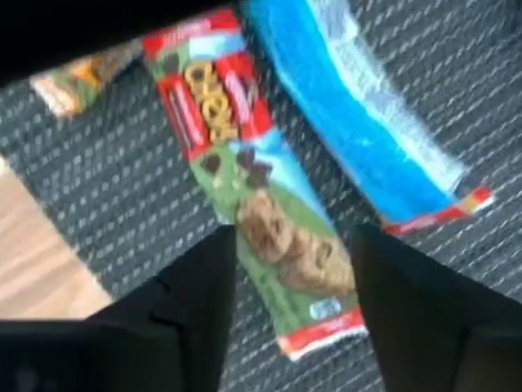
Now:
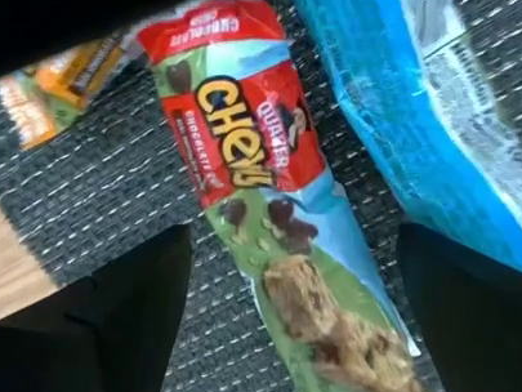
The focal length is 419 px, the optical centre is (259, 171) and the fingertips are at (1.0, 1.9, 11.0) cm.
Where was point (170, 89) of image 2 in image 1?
[164, 74]
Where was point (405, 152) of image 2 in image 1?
[327, 107]
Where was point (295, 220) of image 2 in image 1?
[257, 161]
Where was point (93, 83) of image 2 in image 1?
[108, 73]
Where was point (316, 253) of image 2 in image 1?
[273, 185]
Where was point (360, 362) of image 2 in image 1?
[312, 268]
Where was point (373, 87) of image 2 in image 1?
[303, 65]
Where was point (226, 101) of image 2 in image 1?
[204, 77]
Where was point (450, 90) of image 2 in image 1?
[356, 69]
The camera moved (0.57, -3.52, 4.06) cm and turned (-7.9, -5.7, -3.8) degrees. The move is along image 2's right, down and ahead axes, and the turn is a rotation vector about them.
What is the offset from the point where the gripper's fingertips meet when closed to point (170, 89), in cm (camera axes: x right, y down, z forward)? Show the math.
In image 1: (164, 74)
Lens distortion: small
With the camera's turn undone = (164, 74) rotated by (7.9, 5.7, 3.8) degrees = (213, 8)
Shift in y = 8 - 89 = -81 px
Pixels from centre = 8 - 171 = -163 px
Depth = (focal length × move down - pixels from centre × move ahead) / shift = (419 × (-3.52) - (-163) × 4.06) / (-81) = (-1474.88 - (-661.78)) / (-81) = -813.1 / (-81) = 10.0 cm
Right of the camera = (x - centre x) × depth / focal length = (170 - 259) × 10.0 / 419 = -2.1 cm
Down from the camera = (y - centre y) × depth / focal length = (89 - 171) × 10.0 / 419 = -2.0 cm
Offset = (right, down, depth) - fingertips = (-2.1, -2.0, 10.0) - (1.0, 1.9, 11.0) = (-3.1, -3.9, -1.0) cm
If I closed now, would that point be between the fingertips? no
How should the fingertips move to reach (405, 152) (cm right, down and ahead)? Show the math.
In image 1: (327, 107)
Lens distortion: small
With the camera's turn undone = (327, 107) rotated by (7.9, 5.7, 3.8) degrees = (380, 50)
Shift in y = 50 - 152 = -102 px
Pixels from centre = 50 - 171 = -121 px
Depth = (focal length × move down - pixels from centre × move ahead) / shift = (419 × (-3.52) - (-121) × 4.06) / (-102) = (-1474.88 - (-491.26)) / (-102) = -983.62 / (-102) = 9.6 cm
Right of the camera = (x - centre x) × depth / focal length = (405 - 259) × 9.6 / 419 = 3.3 cm
Down from the camera = (y - centre y) × depth / focal length = (152 - 171) × 9.6 / 419 = -0.4 cm
Offset = (right, down, depth) - fingertips = (3.3, -0.4, 9.6) - (1.0, 1.9, 11.0) = (2.3, -2.3, -1.4) cm
If I closed now, would that point be between the fingertips? no
